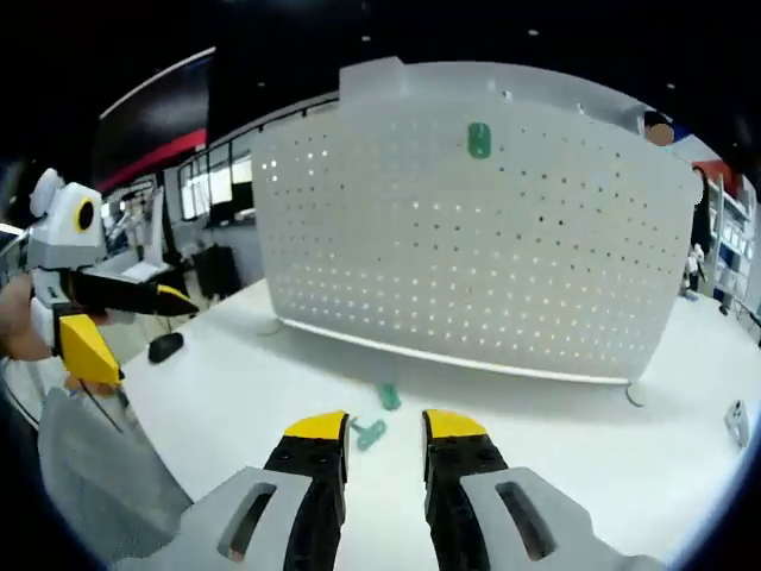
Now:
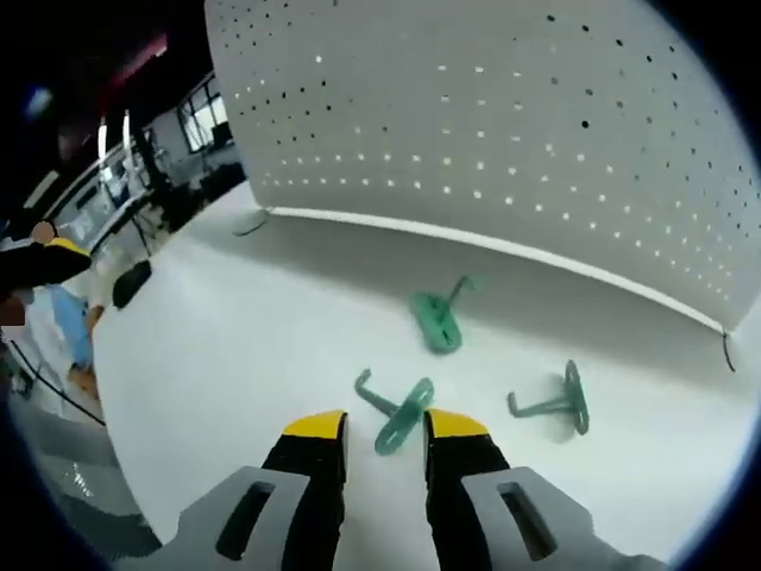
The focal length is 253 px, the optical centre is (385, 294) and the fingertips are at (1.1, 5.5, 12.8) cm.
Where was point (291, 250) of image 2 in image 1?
[299, 350]
